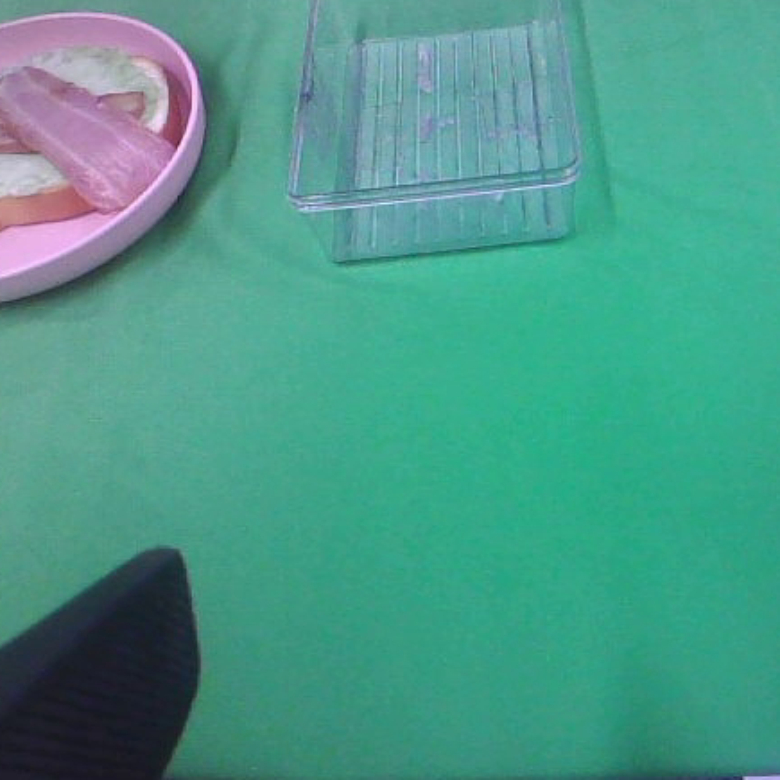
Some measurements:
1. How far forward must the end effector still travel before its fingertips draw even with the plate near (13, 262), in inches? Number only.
13.3
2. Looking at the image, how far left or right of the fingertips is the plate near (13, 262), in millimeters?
242 to the left
